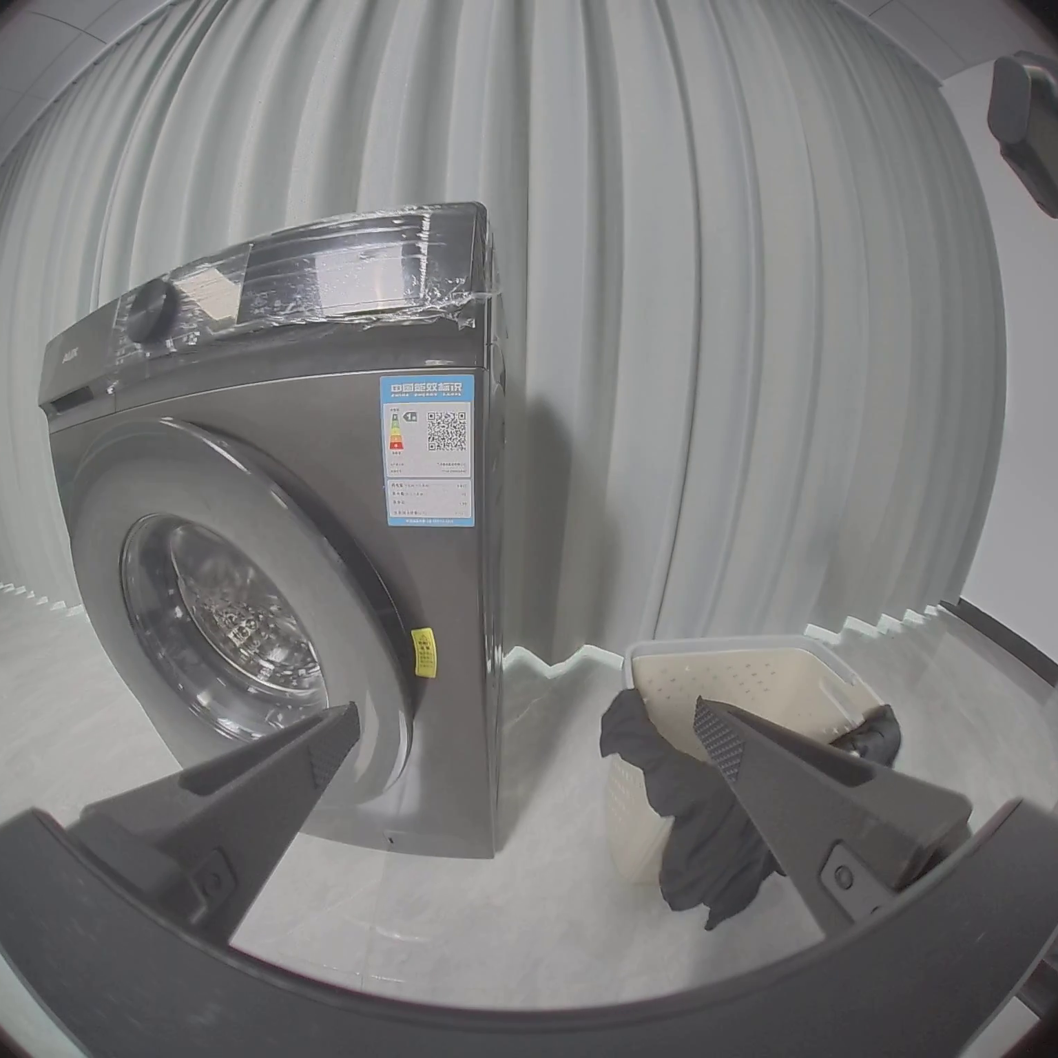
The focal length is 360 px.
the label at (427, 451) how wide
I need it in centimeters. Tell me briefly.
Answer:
For the label at (427, 451), the width is 6.7 centimeters.
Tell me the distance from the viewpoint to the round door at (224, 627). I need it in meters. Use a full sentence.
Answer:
From where the picture was taken, the round door at (224, 627) is about 0.407 meters away.
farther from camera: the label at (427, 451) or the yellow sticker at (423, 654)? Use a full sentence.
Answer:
Given the label at (427, 451) and the yellow sticker at (423, 654), the farther one from the lens is the yellow sticker.
